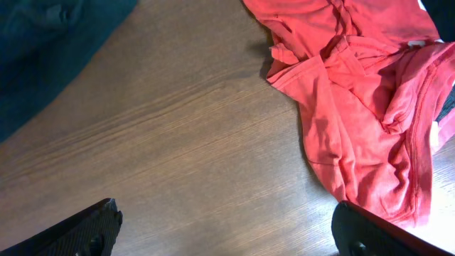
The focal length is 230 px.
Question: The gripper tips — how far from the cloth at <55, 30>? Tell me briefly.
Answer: Close to 16.9 inches.

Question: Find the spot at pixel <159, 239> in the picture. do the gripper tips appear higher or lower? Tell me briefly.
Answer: In the picture, the gripper tips appear higher than the spot at pixel <159, 239>.

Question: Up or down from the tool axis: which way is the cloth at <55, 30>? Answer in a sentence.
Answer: Move up.

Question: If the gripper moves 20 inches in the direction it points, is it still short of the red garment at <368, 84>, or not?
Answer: Nope.

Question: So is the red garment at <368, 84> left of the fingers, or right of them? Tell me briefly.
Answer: Right for the red garment at <368, 84>.

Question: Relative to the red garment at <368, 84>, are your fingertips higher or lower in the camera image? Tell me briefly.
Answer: In the camera image, the fingertips appear lower than the red garment at <368, 84>.

